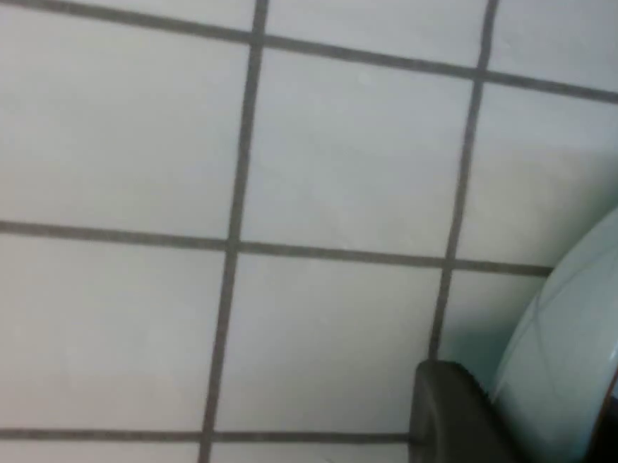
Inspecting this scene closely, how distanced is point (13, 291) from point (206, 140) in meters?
0.043

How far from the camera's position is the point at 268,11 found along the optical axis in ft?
0.373

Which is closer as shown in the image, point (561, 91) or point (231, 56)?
point (231, 56)

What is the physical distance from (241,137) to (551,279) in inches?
2.36

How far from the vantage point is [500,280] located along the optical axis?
13.8 centimetres

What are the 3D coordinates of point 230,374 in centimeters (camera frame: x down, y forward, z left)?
(2.8, 12.3, 1.5)

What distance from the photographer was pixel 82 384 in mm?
114

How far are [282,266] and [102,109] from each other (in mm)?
44

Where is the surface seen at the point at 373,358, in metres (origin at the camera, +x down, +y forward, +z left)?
(0.026, 0.132, -0.013)

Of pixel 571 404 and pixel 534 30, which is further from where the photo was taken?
pixel 534 30

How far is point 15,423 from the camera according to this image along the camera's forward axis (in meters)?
0.111

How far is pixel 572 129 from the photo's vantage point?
13.7cm

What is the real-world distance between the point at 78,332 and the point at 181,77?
49 millimetres

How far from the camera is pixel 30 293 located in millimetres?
109

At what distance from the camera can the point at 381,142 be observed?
0.125m

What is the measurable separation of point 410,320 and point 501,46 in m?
0.057

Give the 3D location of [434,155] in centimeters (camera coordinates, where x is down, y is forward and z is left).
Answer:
(-1.5, 12.9, -2.5)

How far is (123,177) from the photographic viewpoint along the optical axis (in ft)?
0.363

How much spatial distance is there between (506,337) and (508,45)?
6.0 cm

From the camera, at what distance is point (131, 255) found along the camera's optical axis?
11.3cm
